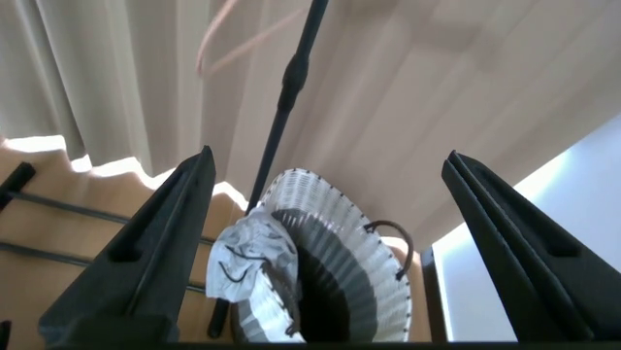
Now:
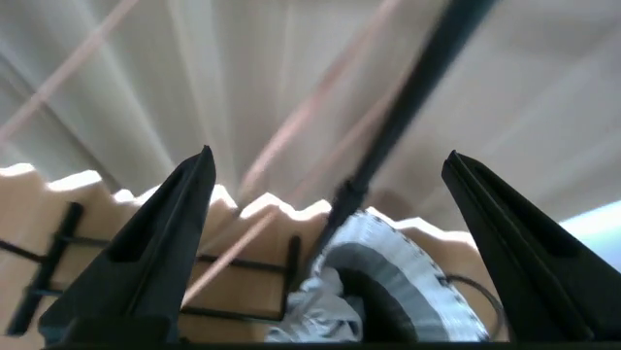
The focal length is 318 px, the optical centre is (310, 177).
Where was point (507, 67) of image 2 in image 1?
[420, 67]
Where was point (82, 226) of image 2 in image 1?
[32, 185]
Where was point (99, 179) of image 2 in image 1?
[63, 146]
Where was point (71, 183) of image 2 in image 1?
[31, 145]
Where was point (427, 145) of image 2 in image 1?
[365, 139]
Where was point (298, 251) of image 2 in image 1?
hidden
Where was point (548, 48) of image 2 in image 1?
[445, 54]
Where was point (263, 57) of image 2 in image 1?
[239, 26]
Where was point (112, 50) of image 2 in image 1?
out of view
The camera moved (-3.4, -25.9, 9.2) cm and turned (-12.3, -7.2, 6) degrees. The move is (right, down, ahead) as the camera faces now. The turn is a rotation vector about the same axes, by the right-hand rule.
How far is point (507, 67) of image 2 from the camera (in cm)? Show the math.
In image 1: (420, 67)
Lens distortion: small
Without the rotation = (420, 67) rotated by (12.3, 7.2, -6) degrees = (465, -42)
Disparity in y = -42 - 67 = -109 px
Pixels from centre = -42 - 177 = -219 px
Depth = (focal length * move down - pixels from centre * move ahead) / disparity = (318 * (-25.9) - (-219) * 9.2) / (-109) = (-8236.2 - (-2014.8)) / (-109) = -6221.4 / (-109) = 57.1 cm
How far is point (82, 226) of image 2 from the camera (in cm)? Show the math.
In image 1: (32, 185)
Lens distortion: small
Without the rotation = (32, 185) rotated by (12.3, 7.2, -6) degrees = (93, 143)
Disparity in y = 143 - 226 = -83 px
Pixels from centre = 143 - 177 = -34 px
Depth = (focal length * move down - pixels from centre * move ahead) / disparity = (318 * (-25.9) - (-34) * 9.2) / (-83) = (-8236.2 - (-312.8)) / (-83) = -7923.4 / (-83) = 95.5 cm
